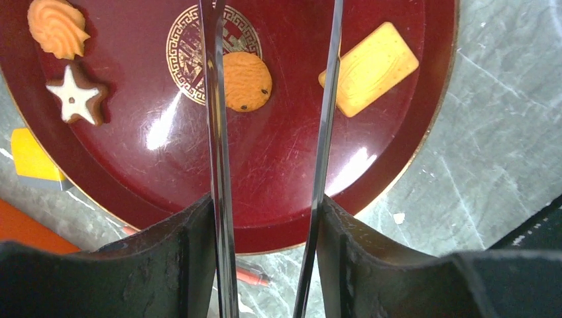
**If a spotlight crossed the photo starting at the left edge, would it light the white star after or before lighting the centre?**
Before.

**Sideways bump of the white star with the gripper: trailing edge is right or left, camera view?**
Right.

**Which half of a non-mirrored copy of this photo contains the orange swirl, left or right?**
Left.

